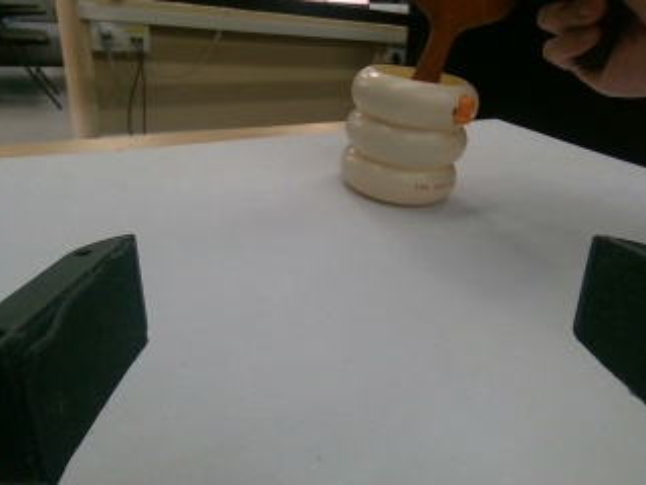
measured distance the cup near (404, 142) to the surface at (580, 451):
23.3 centimetres
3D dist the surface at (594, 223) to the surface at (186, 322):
36.6 centimetres
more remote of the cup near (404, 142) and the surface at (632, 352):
The cup near (404, 142)
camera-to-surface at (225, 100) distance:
162.8 centimetres
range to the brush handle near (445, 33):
33.4 centimetres
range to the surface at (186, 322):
21.8 centimetres
